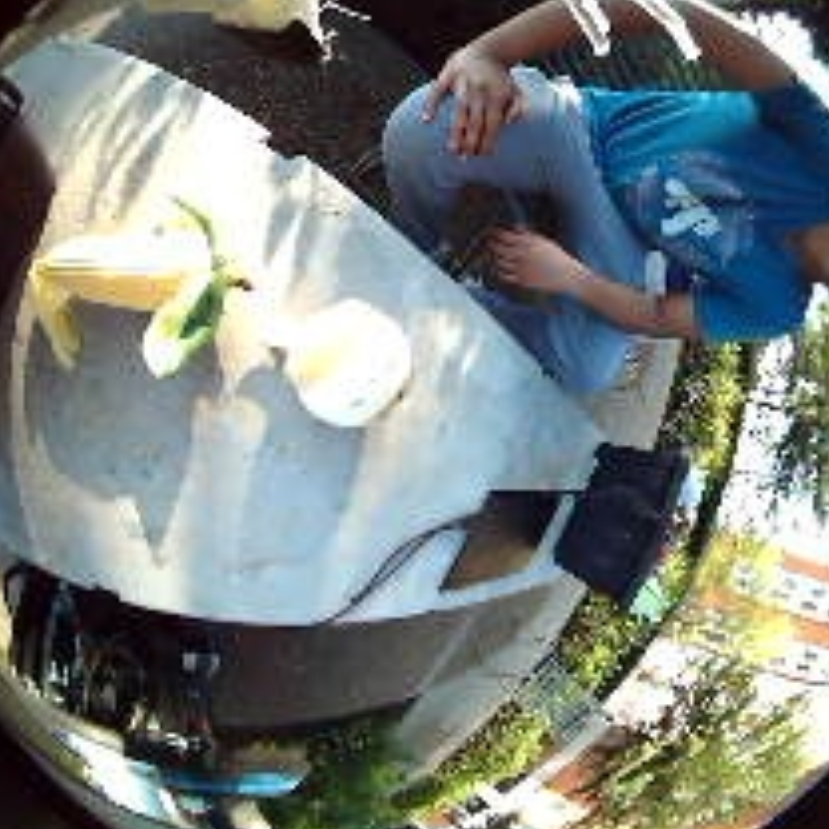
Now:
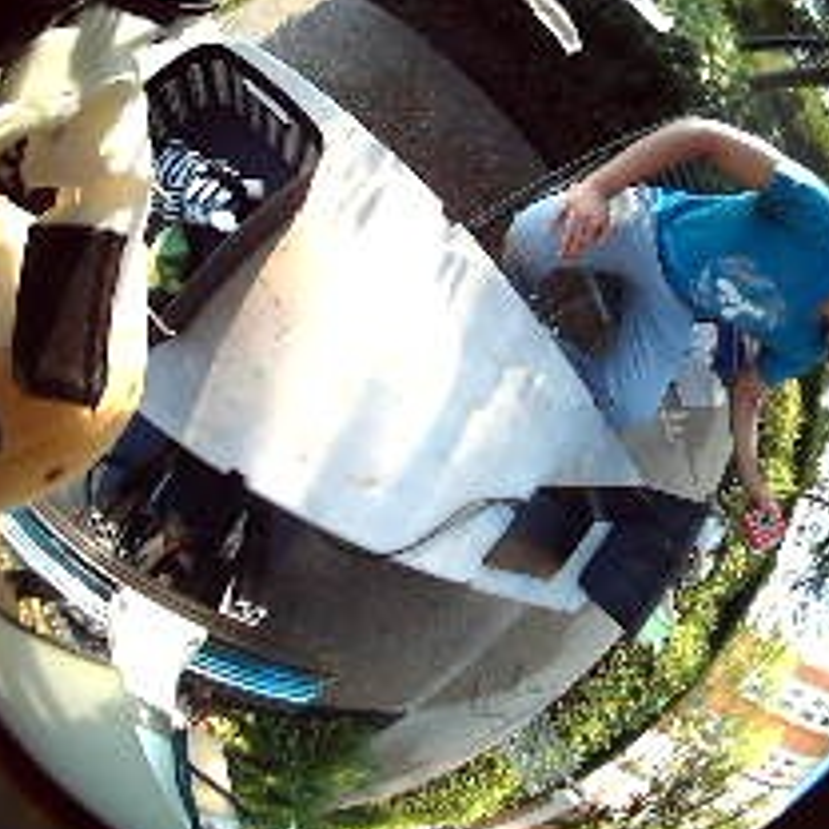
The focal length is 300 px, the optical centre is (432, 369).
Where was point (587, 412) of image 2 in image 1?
[536, 385]
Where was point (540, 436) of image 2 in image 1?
[478, 435]
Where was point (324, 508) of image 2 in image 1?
[220, 604]
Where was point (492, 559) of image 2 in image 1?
[451, 583]
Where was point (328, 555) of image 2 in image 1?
hidden
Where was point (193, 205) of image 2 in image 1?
out of view
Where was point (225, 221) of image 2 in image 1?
out of view
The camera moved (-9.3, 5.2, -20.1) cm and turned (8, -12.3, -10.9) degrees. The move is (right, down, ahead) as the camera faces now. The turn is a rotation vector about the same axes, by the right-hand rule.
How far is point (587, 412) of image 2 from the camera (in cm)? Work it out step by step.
Match in image 1: (536, 385)
Lens distortion: too large to triangulate
Depth ≈ 73.8 cm
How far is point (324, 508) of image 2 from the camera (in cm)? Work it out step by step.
Match in image 1: (220, 604)
Lens distortion: too large to triangulate
Depth ≈ 49.6 cm
